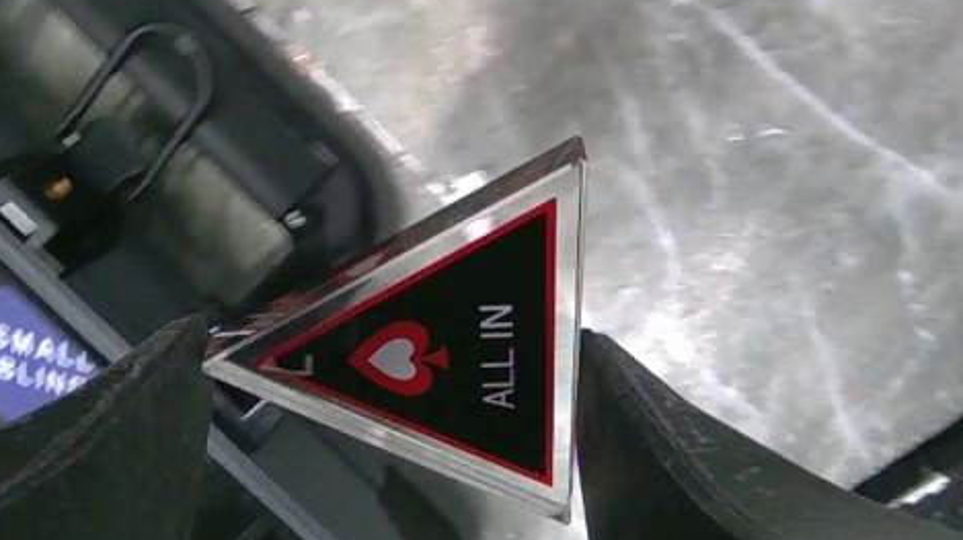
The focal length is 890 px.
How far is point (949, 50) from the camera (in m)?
0.202
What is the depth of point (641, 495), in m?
0.091
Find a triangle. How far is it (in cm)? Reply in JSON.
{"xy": [415, 354], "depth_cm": 14.2}
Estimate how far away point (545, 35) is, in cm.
21.8
